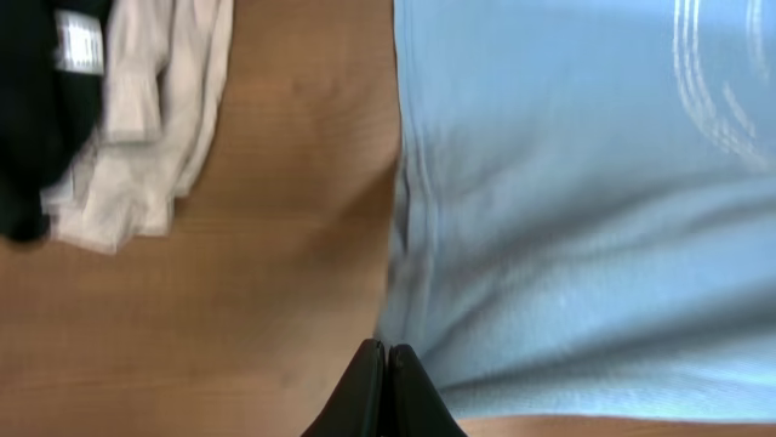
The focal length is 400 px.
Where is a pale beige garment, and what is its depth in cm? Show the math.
Location: (147, 170)
Edge pixels: (106, 109), (211, 138)
Span in pixels = sqrt((211 - 106)**2 + (138 - 109)**2) = 109 px
Physical span ~ 7.8 cm
Distance from the camera = focal length * physical span / span in pixels = 400 * 7.8 / 109 = 28.6 cm
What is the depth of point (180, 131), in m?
0.313
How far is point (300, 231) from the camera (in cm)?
37.1
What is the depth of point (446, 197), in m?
0.359
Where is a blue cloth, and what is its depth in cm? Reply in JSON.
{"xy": [580, 301], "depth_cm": 37.1}
